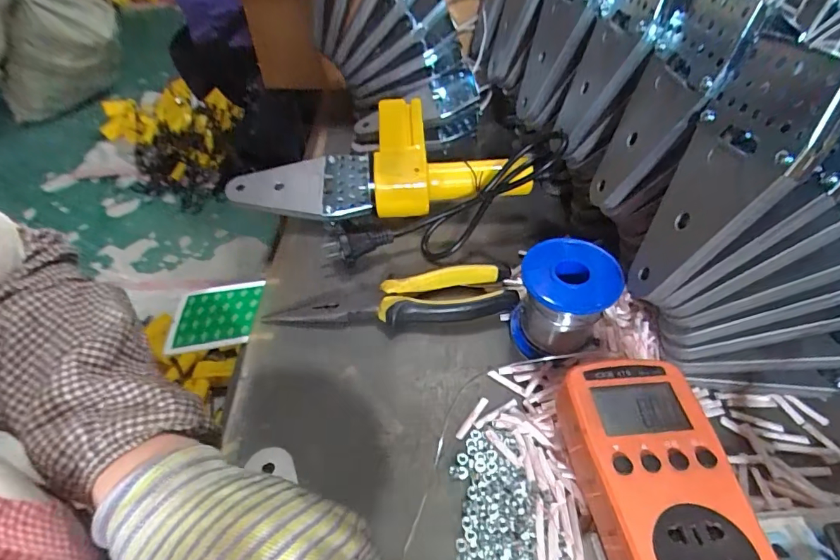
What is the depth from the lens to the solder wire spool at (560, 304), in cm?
31.3
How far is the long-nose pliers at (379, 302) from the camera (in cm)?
34.2
